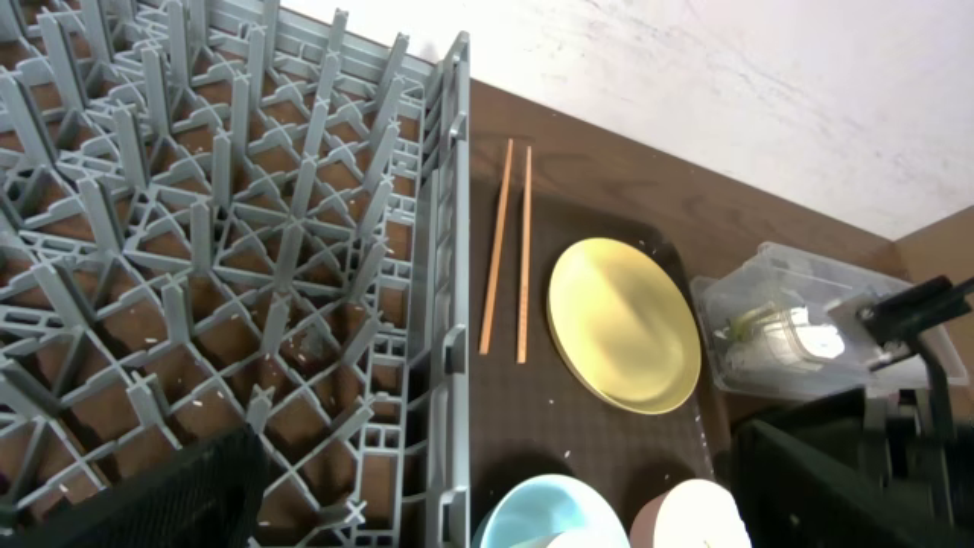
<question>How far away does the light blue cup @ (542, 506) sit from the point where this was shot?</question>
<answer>36.1 cm.</answer>
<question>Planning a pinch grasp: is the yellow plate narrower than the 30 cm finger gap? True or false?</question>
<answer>True.</answer>
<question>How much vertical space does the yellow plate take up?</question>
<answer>1.7 cm.</answer>
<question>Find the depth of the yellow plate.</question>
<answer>50.5 cm.</answer>
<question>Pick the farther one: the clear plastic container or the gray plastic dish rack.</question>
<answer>The clear plastic container.</answer>
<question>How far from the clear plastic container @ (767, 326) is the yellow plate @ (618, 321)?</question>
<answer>14.9 cm.</answer>
